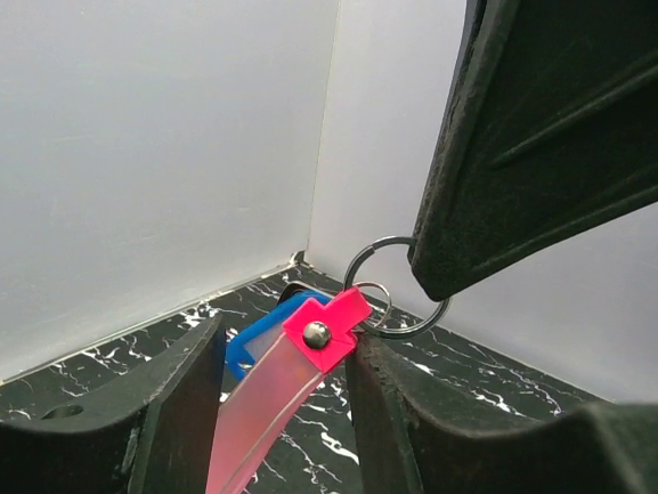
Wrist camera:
Are the gripper fingertips closer than 1.4 cm to the tag seen at (292, 367)? Yes or no?
Answer: no
